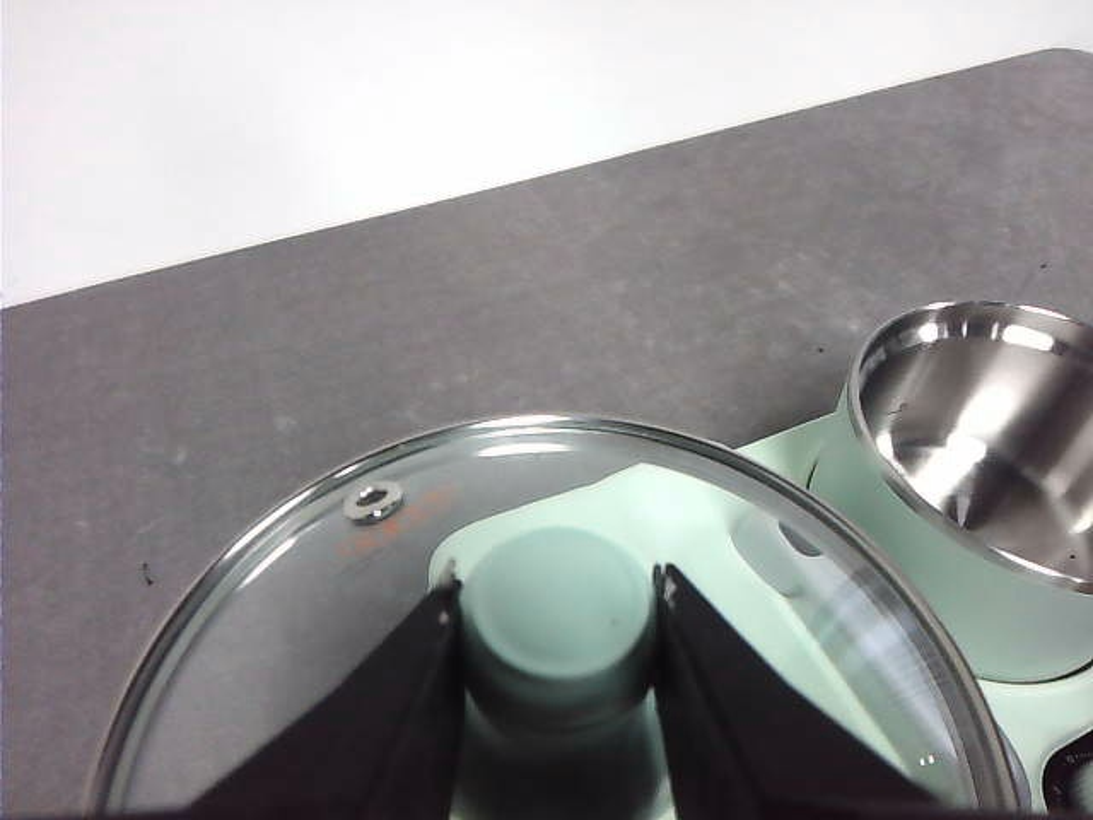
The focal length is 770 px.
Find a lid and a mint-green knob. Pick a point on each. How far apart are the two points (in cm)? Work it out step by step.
Lid: at (875, 661), depth ≈ 15.8 cm
Mint-green knob: at (559, 598), depth ≈ 11.0 cm
Gap across the image ≈ 6.8 cm
Depth gap = 15.8 − 11.0 = 4.8 cm
Total distance = √(gap across the image² + depth gap²) = √(6.8² + 4.8²) = 8.3 cm
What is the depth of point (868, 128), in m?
0.771
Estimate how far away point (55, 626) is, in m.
0.411
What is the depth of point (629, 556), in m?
0.117
